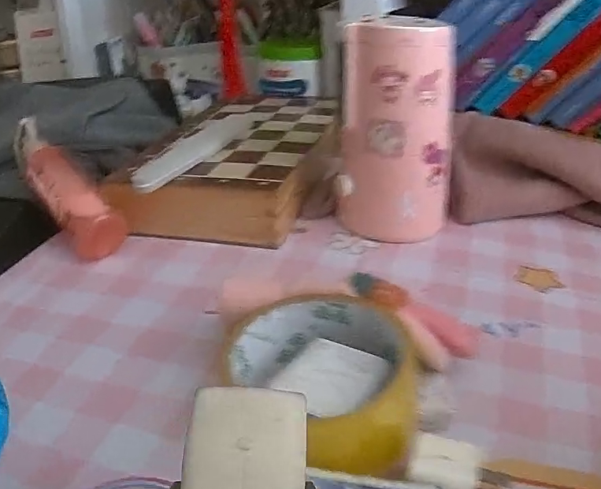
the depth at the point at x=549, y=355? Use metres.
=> 0.319 m
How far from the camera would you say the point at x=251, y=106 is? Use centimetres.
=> 61.2 cm
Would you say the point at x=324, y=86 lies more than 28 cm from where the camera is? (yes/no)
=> yes
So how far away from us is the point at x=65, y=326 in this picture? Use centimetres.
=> 34.8 cm
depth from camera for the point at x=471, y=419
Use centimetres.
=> 27.4 cm
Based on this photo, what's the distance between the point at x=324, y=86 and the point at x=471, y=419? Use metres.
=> 0.472 m
